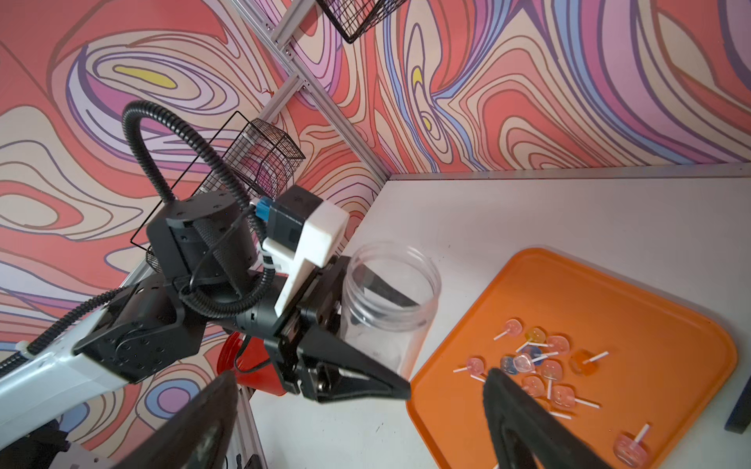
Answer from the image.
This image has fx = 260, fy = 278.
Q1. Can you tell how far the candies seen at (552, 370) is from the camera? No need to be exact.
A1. 32 centimetres

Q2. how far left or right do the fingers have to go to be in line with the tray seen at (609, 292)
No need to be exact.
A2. 31 centimetres right

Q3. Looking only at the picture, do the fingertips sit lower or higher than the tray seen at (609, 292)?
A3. lower

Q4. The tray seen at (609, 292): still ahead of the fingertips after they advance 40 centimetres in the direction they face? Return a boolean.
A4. false

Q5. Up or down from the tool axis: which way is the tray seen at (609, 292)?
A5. down

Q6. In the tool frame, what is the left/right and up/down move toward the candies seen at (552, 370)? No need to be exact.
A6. 23 centimetres right; 20 centimetres down

